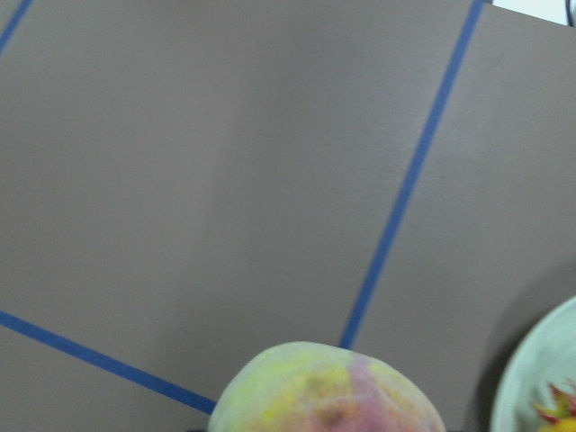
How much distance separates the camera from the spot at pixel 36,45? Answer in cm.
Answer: 35.3 cm
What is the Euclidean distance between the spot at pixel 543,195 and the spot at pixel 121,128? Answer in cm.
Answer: 34.4 cm
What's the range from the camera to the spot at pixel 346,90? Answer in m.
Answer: 0.348 m
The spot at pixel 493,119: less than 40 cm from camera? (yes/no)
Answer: Yes
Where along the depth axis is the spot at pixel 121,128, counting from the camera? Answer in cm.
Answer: 34.0 cm
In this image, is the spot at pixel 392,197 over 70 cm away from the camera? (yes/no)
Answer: No
